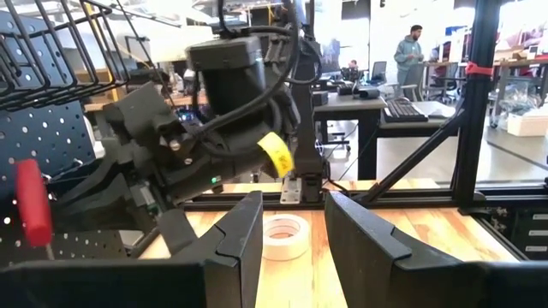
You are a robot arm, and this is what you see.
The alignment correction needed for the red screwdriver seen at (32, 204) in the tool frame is 17.0 cm to the left and 3.5 cm down.
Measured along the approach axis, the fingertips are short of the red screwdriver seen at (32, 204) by 6.1 cm.
